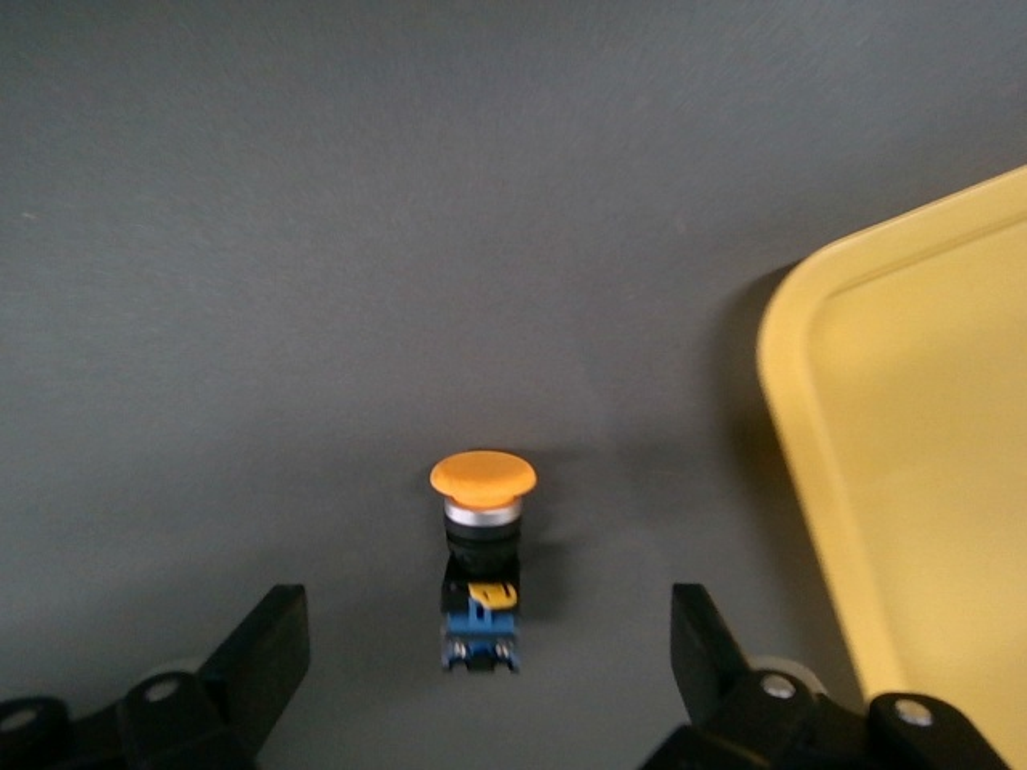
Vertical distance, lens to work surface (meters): 0.236
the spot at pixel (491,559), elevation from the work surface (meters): 0.028
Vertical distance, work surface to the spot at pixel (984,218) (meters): 0.031
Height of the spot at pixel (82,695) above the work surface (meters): 0.000
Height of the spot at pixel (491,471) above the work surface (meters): 0.018
